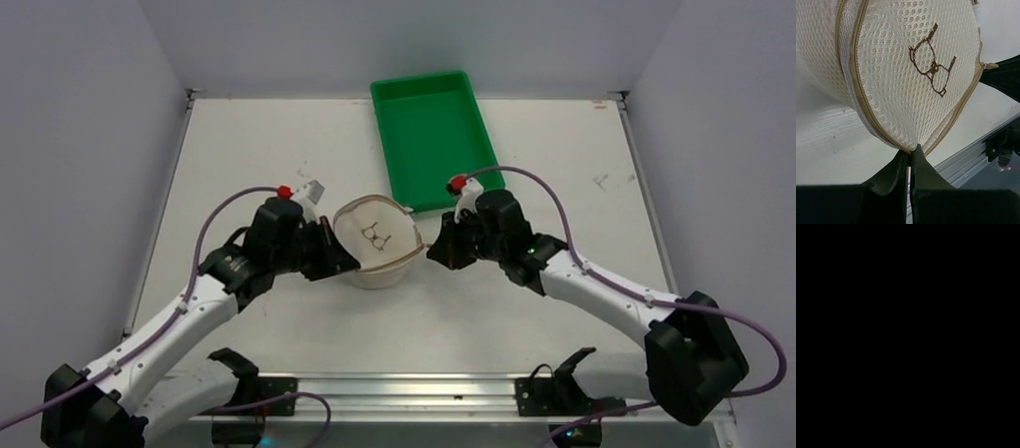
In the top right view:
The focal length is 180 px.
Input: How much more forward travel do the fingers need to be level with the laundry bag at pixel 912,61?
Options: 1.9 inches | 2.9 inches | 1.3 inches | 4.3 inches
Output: 1.3 inches
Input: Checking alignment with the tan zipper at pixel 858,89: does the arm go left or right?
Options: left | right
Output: left
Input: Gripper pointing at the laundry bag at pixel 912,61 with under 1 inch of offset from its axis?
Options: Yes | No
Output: No
